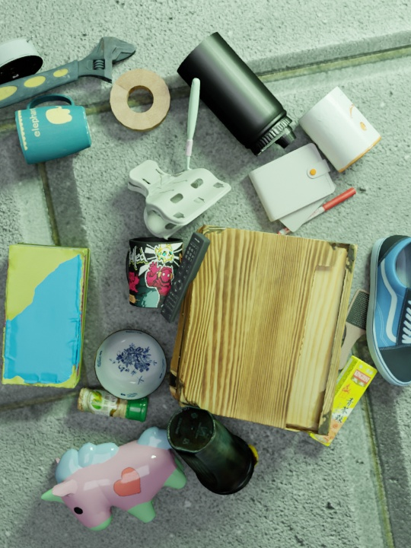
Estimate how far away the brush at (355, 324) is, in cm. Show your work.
Edges: (358, 290), (345, 365)
Real span parallel to the image plane ≈ 12.3 cm
Span in pixels = √((358 - 345)² + (365 - 290)²) = 76 px
Focal length ≈ 700 px
Distance = focal length × real span / span in pixels = 700 × 12.3 / 76 = 113.3 cm
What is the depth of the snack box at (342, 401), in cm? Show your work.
Edges: (365, 362), (318, 441)
Real span parallel to the image plane ≈ 14.9 cm
Span in pixels = √((365 - 318)² + (441 - 362)²) = 92 px
Distance = focal length × real span / span in pixels = 700 × 14.9 / 92 = 113.4 cm
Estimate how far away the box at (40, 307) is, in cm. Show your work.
Edges: (49, 246), (40, 386)
Real span parallel to the image plane ≈ 22.0 cm
Span in pixels = √((49 - 40)² + (386 - 246)²) = 140 px
Distance = focal length × real span / span in pixels = 700 × 22.0 / 140 = 110.0 cm
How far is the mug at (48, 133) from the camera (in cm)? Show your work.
Edges: (17, 135), (86, 118)
Real span parallel to the image plane ≈ 11.0 cm
Span in pixels = √((86 - 17)² + (135 - 118)²) = 71 px
Distance = focal length × real span / span in pixels = 700 × 11.0 / 71 = 108.5 cm
